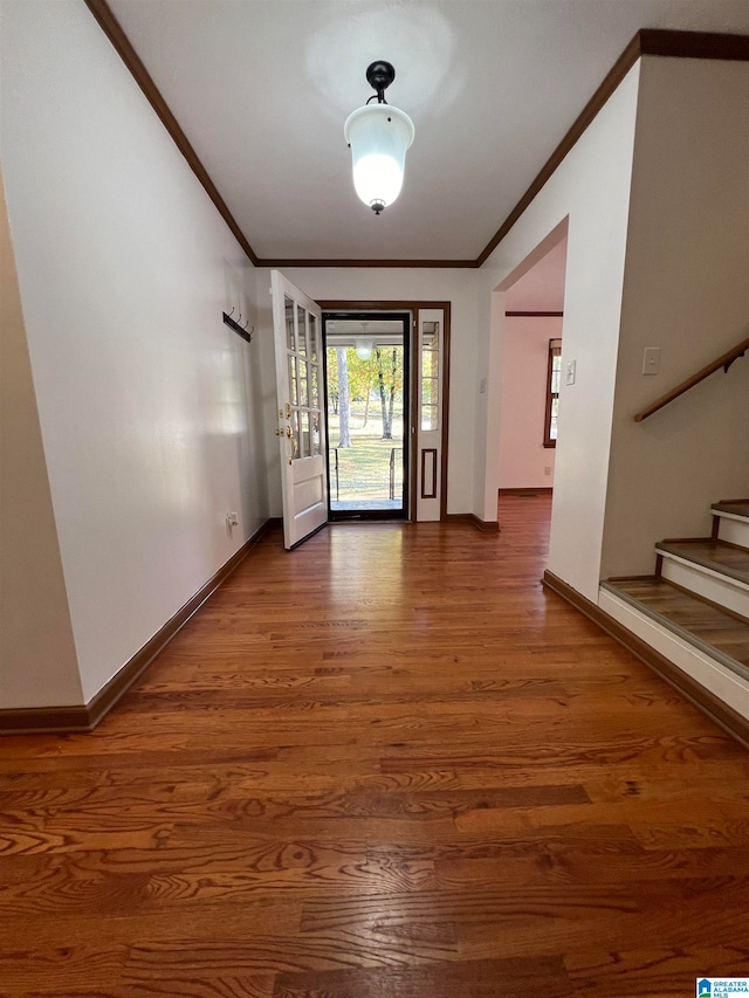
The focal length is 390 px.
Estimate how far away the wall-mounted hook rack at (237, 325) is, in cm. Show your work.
Opposite edges: (221, 313), (252, 339)
Physical span ≈ 30.5 cm
Apparent span = sqrt((252 - 221)^2 + (339 - 313)^2) = 40 px
Distance = focal length * physical span / apparent span = 390 * 30.5 / 40 = 297.4 cm
